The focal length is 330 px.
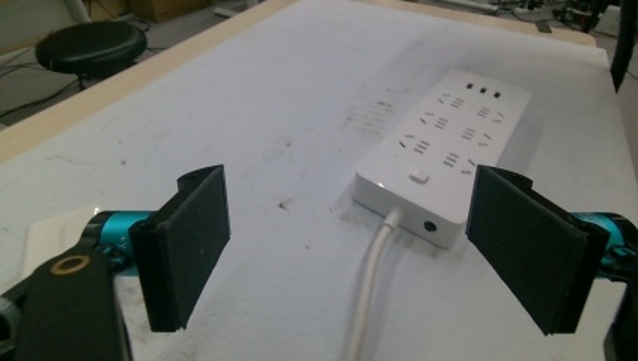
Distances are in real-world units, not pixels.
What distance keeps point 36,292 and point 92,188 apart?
25.7 cm

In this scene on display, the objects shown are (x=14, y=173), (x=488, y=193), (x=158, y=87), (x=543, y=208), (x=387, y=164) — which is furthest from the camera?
(x=158, y=87)

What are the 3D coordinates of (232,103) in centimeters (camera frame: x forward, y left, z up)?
(36.4, 9.7, 8.7)

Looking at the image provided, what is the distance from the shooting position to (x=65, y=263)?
64 mm

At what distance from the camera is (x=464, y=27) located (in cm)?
53.7

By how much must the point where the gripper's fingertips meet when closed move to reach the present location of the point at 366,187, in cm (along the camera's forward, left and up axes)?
(13.2, -2.6, 0.2)

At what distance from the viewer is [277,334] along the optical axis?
0.629ft

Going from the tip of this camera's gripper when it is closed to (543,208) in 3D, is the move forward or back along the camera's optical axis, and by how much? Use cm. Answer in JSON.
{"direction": "back", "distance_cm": 3.9}

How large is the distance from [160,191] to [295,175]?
11.3 cm

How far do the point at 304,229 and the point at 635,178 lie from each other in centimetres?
30.4

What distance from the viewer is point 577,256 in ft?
0.21

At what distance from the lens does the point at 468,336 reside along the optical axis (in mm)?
193

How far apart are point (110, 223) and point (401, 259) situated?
0.627 feet

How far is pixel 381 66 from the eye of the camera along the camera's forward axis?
1.411 ft

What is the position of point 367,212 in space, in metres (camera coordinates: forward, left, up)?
(0.257, -0.038, -0.025)

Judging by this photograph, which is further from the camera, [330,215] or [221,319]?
[330,215]

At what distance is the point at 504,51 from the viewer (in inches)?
18.71

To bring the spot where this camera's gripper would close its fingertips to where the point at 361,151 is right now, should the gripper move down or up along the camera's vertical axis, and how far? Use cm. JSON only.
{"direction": "up", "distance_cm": 3.5}

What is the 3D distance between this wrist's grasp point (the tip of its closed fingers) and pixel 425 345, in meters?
0.13

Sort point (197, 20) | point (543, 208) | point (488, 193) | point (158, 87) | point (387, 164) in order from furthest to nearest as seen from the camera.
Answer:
point (197, 20) > point (158, 87) > point (387, 164) > point (488, 193) > point (543, 208)

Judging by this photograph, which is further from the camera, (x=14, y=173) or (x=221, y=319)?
(x=14, y=173)

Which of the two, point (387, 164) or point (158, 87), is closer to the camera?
point (387, 164)

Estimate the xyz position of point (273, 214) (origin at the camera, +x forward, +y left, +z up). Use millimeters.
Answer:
(255, 36, -26)

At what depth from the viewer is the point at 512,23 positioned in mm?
567

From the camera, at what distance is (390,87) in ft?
1.29

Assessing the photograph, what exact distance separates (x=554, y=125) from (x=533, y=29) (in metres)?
0.31

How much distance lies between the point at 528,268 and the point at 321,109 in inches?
11.85
